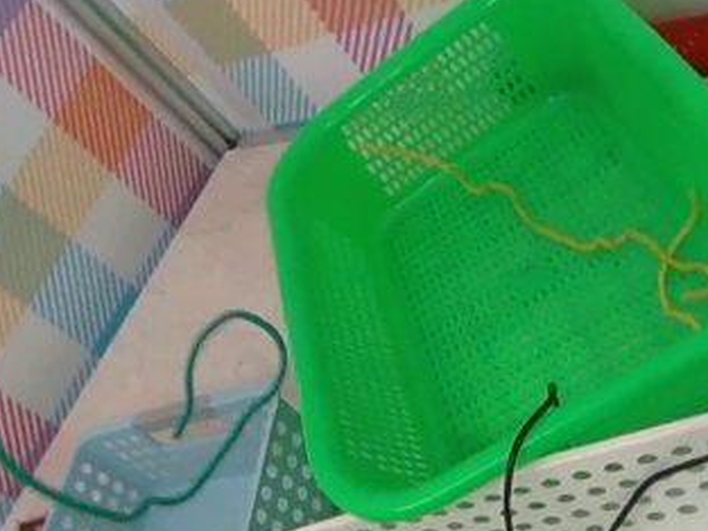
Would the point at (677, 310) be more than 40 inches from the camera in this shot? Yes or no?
no
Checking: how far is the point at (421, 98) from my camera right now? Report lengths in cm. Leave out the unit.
68.7
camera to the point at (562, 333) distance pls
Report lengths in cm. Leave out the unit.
54.8
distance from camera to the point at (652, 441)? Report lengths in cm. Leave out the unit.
37.9
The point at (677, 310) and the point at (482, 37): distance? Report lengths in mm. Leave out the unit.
263
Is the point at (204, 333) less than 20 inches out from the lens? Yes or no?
no
